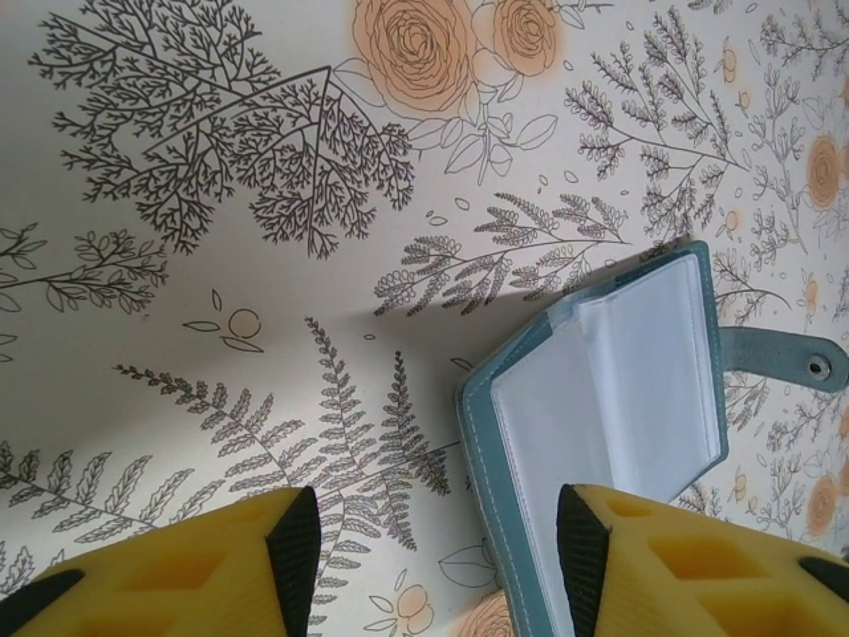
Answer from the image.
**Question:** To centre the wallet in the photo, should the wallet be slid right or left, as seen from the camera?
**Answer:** Left

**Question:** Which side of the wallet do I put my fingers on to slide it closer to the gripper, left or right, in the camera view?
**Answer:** Right

